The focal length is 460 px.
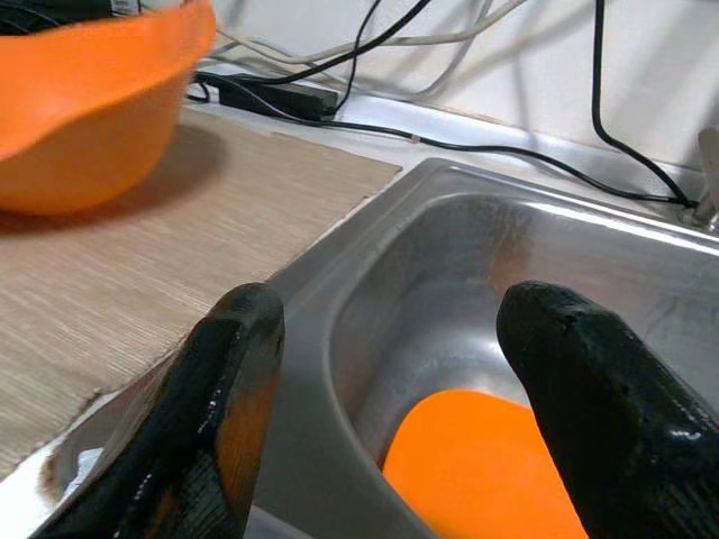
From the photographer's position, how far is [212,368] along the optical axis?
6.6 cm

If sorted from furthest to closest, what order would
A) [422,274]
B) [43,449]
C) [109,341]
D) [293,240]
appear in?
[422,274]
[293,240]
[109,341]
[43,449]

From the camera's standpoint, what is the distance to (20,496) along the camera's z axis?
117mm

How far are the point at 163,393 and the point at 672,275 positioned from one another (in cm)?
45.2

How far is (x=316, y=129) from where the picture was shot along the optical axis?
0.509 meters

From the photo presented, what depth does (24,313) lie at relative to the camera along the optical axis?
176mm

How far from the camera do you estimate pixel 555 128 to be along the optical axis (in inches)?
19.07

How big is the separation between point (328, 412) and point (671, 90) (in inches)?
18.25

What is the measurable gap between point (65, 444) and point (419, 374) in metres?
0.330

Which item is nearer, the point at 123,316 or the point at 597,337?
the point at 597,337

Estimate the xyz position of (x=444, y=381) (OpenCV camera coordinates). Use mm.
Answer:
(83, 112, 425)

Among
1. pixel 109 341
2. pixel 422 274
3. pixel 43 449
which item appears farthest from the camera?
pixel 422 274

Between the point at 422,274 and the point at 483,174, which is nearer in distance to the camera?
the point at 422,274

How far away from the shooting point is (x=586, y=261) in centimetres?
41.6

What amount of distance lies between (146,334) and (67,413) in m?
0.042

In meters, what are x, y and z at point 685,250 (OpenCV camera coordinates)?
(0.285, -0.010, 0.387)

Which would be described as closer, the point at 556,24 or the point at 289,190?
the point at 289,190

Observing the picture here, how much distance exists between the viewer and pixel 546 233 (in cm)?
41.8

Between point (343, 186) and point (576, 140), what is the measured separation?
283 mm

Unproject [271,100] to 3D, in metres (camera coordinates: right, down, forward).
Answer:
(-0.099, -0.188, 0.525)

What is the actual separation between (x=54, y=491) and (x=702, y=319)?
0.476m

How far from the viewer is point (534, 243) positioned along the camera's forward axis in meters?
0.424

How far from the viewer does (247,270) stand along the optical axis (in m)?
0.234
